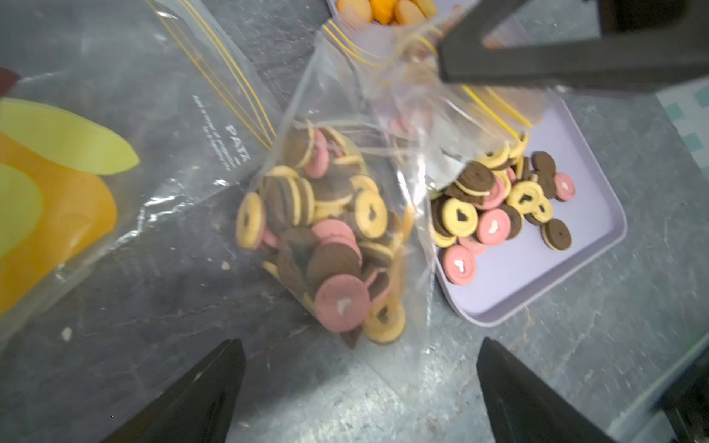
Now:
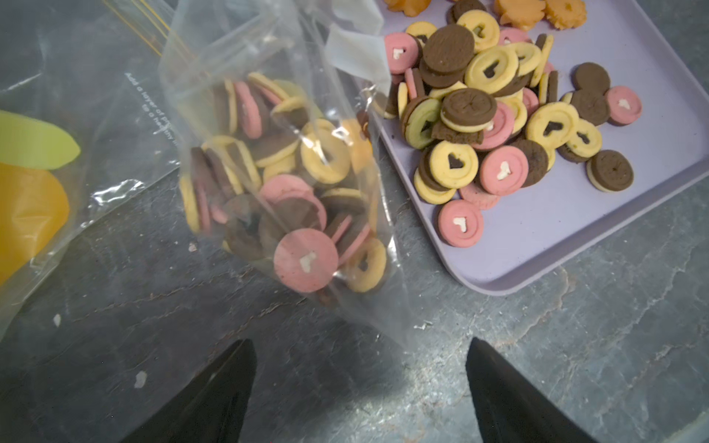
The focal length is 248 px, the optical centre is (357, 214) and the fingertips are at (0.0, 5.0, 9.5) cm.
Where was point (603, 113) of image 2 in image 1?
[552, 190]
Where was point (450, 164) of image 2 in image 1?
[458, 217]
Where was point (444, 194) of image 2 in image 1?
[449, 239]
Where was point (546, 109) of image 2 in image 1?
[522, 184]
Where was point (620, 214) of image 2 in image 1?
[563, 267]
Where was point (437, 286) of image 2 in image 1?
[438, 316]
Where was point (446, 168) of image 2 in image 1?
[454, 220]
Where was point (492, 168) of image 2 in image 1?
[486, 224]
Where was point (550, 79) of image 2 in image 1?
[524, 162]
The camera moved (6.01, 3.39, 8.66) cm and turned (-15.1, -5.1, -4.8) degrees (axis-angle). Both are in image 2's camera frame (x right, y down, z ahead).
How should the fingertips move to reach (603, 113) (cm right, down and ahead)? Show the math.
In image 1: (552, 190)
Lens distortion: small, but non-square pixels can throw off triangulation
Depth by eye ≈ 19.7 cm
Right of the camera ≈ 19.6 cm
Down from the camera ≈ -7.5 cm
Offset = (right, down, depth) - fingertips = (19.6, -7.5, 19.7) - (0.0, 5.0, 9.5) = (19.6, -12.5, 10.2) cm
Between the fingers? no
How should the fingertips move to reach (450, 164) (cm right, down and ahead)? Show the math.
In image 1: (458, 217)
Lens distortion: small, but non-square pixels can throw off triangulation
Depth by eye ≈ 15.6 cm
Right of the camera ≈ 5.8 cm
Down from the camera ≈ -3.0 cm
Offset = (right, down, depth) - fingertips = (5.8, -3.0, 15.6) - (0.0, 5.0, 9.5) = (5.8, -8.0, 6.1) cm
Between the fingers? no
